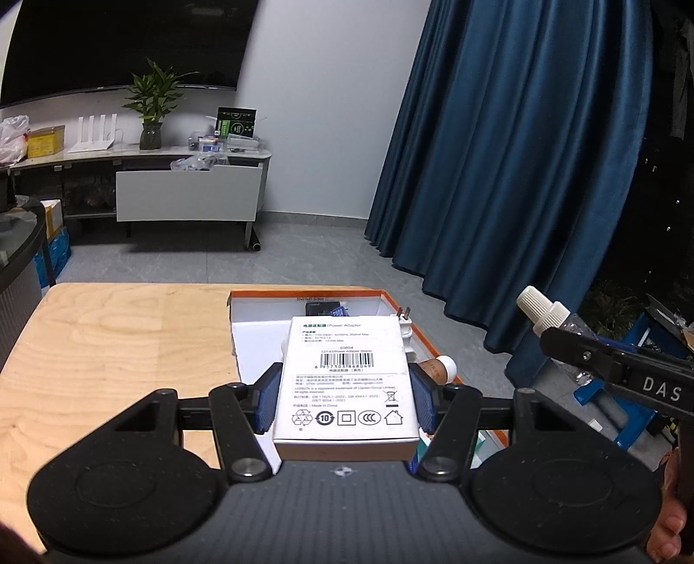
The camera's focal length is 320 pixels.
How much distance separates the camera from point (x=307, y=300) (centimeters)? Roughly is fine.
45 centimeters
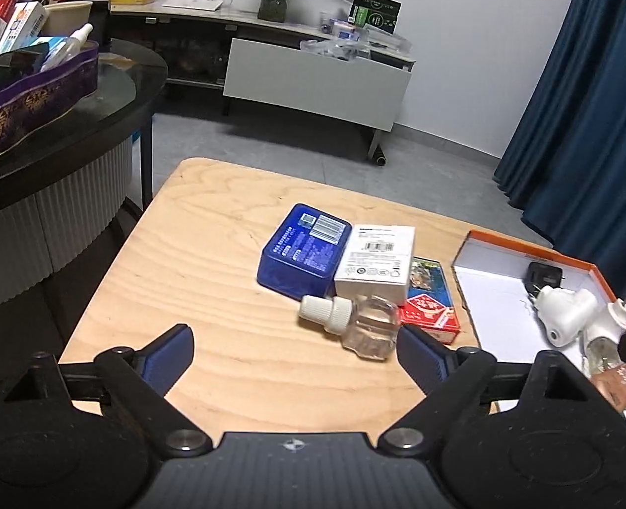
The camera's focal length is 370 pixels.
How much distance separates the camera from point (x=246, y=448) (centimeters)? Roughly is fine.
6 centimeters
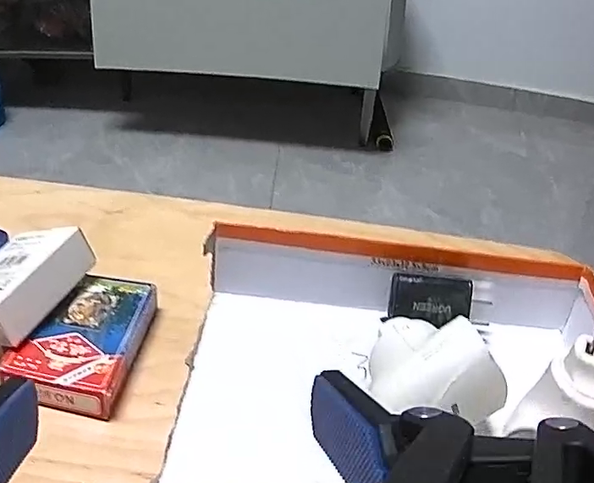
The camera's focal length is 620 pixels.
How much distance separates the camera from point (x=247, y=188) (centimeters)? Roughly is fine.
128 centimeters
